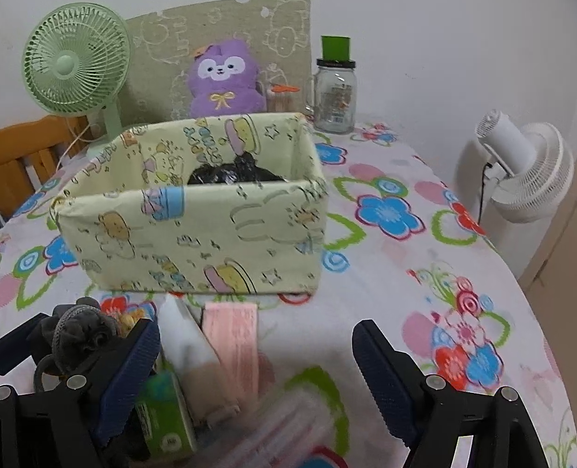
Which one's further back, the spot at pixel column 26, row 207 or the spot at pixel column 58, row 301?
the spot at pixel column 26, row 207

What distance separates the spot at pixel column 428, row 59 from the camera? A rough figure will do. Don't use digits.
five hundred thirty-eight millimetres

How far is the spot at pixel column 287, row 169 from where the picture was taken? A rough figure will do. Don't use digits.
three hundred three millimetres

